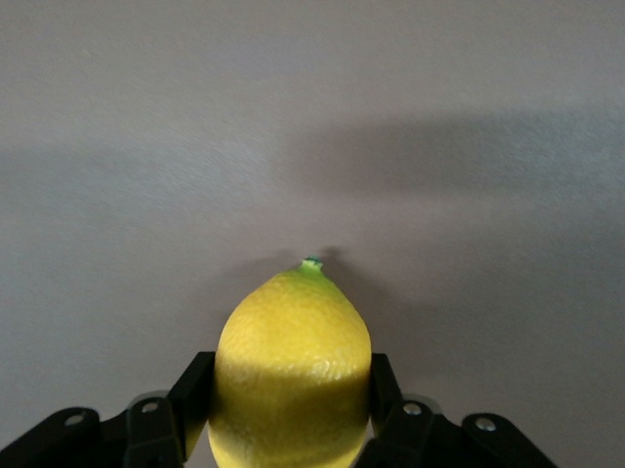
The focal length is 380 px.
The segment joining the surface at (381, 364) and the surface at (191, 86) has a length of 0.140m.
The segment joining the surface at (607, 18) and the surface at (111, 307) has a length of 0.250m.
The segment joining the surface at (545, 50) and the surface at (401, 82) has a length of 0.058m.
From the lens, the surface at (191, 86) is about 0.164m away.
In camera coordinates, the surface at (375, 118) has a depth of 0.161m.
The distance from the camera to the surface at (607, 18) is 0.147m.
